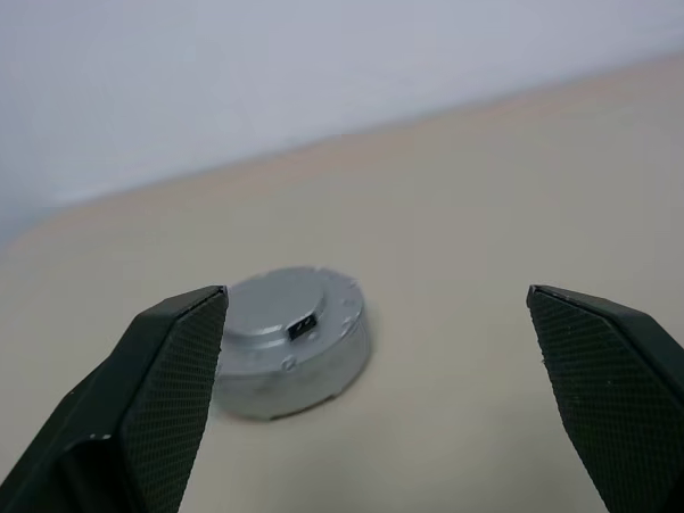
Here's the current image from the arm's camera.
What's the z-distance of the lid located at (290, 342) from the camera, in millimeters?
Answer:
approximately 187 mm
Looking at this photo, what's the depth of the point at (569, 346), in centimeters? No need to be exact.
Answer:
approximately 8 cm
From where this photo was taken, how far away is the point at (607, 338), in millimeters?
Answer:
approximately 72 mm
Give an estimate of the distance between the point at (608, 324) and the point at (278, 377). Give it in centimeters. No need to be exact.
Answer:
approximately 13 cm
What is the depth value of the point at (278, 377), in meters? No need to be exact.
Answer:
approximately 0.18 m
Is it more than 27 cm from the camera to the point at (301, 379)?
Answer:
no
